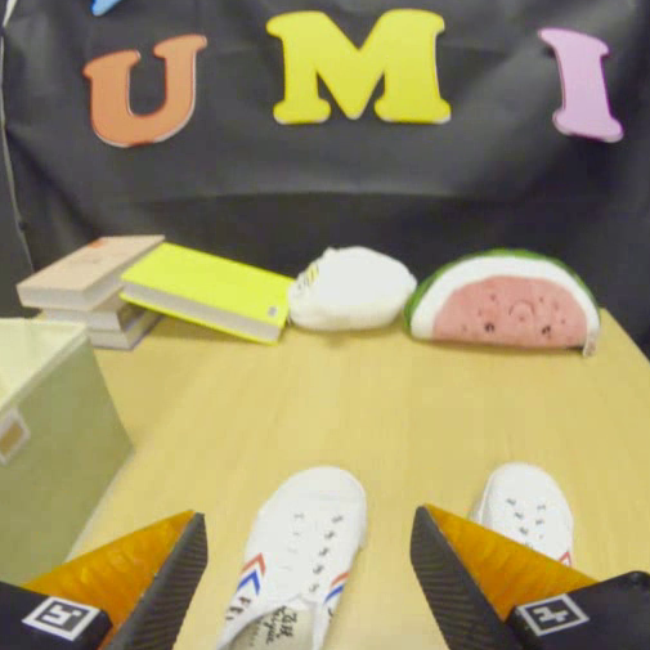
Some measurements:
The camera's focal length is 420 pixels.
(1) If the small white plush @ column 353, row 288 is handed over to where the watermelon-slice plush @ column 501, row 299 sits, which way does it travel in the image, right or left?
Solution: Right.
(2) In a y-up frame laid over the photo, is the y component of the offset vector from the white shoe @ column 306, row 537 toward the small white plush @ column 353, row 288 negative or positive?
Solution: Positive.
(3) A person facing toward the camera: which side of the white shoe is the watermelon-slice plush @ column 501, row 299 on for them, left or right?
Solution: Left.
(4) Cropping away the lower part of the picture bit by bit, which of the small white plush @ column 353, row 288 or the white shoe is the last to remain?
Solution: The small white plush.
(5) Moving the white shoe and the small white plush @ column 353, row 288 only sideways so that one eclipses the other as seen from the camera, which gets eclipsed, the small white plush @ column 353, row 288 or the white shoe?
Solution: The small white plush.
